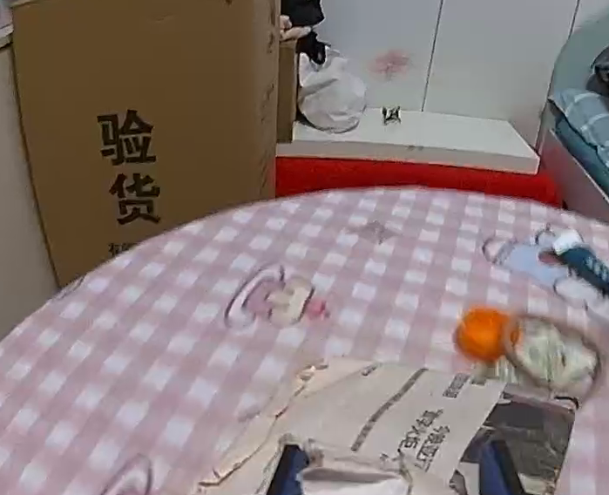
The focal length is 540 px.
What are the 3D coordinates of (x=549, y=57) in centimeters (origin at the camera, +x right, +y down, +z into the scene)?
(70.4, -59.5, 142.5)

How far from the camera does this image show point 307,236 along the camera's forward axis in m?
0.342

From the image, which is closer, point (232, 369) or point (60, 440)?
point (60, 440)

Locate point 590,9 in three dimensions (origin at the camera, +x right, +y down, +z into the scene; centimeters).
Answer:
(80.4, -74.6, 132.4)

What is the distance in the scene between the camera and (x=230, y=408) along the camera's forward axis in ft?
0.734

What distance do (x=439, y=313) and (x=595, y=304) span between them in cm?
10.3

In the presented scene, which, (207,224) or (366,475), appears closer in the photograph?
(366,475)

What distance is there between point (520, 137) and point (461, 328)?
4.906 ft

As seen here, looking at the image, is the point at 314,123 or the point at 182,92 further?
the point at 314,123

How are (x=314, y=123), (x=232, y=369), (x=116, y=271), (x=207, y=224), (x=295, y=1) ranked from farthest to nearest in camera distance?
1. (x=314, y=123)
2. (x=295, y=1)
3. (x=207, y=224)
4. (x=116, y=271)
5. (x=232, y=369)

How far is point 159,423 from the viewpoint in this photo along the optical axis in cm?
21.6

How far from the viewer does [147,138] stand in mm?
899

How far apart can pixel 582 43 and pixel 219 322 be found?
1.538 m

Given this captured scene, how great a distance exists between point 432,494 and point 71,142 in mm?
957

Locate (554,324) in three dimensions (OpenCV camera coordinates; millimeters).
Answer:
(136, 40, 269)

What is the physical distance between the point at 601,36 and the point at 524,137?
418 millimetres

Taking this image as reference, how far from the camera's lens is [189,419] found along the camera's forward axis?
0.218 metres

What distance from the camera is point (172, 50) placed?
2.675 ft

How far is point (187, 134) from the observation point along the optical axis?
2.950 feet

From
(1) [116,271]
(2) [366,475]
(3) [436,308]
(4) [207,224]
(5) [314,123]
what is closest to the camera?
(2) [366,475]

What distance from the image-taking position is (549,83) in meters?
1.467

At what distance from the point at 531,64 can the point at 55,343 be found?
1.553 metres

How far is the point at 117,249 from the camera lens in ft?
3.347
